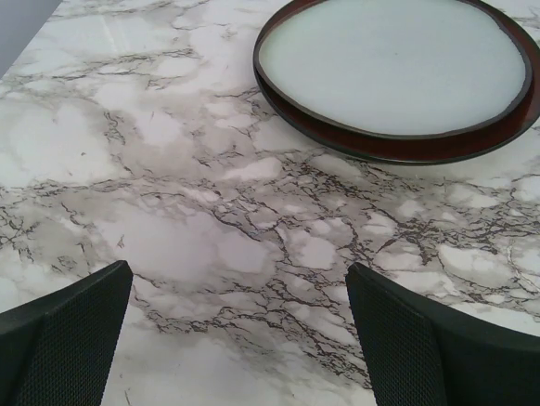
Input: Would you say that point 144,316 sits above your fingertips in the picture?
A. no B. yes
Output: A
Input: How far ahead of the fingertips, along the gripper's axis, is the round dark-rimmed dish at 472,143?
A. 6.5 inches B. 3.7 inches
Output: B
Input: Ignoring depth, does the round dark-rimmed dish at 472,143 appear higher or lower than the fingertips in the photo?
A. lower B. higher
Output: B
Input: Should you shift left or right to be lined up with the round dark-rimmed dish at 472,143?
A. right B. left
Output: A
